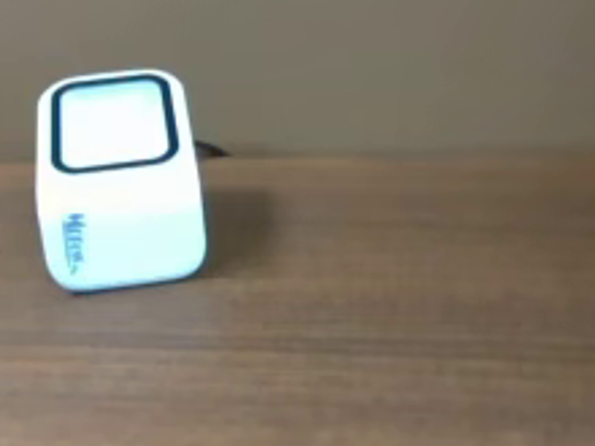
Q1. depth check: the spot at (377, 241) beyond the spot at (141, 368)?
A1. yes

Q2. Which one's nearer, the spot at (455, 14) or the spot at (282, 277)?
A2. the spot at (282, 277)

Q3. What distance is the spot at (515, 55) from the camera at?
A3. ~23 inches

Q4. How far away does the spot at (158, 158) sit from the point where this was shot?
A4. ~19 inches

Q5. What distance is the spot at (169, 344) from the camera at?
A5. ~17 inches

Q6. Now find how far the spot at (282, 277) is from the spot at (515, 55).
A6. ~9 inches

